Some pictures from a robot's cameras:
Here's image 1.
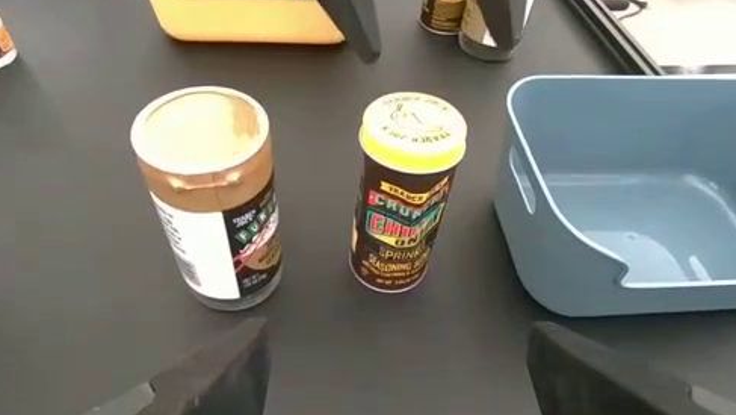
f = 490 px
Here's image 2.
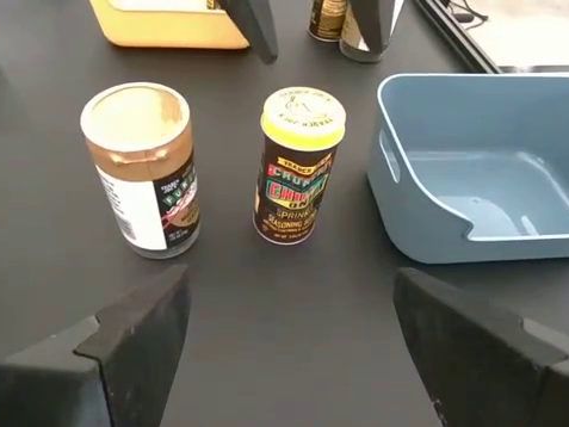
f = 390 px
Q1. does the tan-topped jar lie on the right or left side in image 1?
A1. left

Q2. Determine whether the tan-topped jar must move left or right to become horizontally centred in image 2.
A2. right

